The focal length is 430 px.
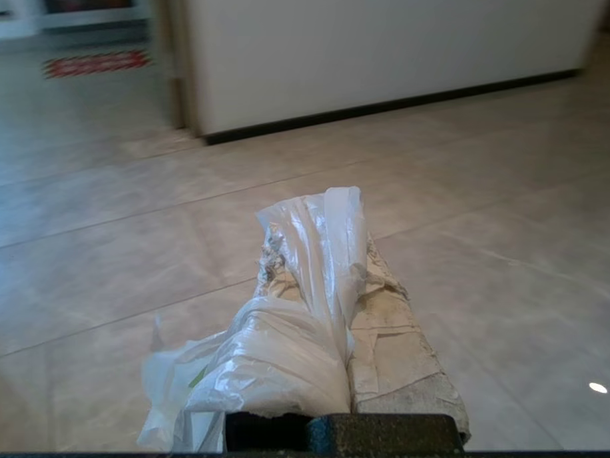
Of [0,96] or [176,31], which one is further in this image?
[0,96]

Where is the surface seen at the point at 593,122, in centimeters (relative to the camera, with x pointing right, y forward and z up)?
(129.9, 201.3, 48.0)

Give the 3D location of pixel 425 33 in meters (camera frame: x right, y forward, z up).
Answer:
(0.520, 1.911, 0.847)

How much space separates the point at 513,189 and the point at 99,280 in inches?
52.69

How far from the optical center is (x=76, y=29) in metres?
2.854

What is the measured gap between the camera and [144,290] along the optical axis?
41.33 inches

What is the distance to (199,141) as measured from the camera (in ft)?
5.688

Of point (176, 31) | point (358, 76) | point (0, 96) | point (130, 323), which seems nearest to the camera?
point (130, 323)

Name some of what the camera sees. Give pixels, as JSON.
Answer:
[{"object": "trash bag", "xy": [280, 327]}]

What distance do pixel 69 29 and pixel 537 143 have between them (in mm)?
2914

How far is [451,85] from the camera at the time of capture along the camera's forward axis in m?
2.146

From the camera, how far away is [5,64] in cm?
254.7

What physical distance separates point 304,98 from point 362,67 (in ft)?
0.947

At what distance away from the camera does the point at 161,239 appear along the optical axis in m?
1.215

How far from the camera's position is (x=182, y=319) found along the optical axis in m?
0.979

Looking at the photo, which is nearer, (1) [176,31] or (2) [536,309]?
(2) [536,309]

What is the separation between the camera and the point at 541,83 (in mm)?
2433

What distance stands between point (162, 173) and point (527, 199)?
49.12 inches
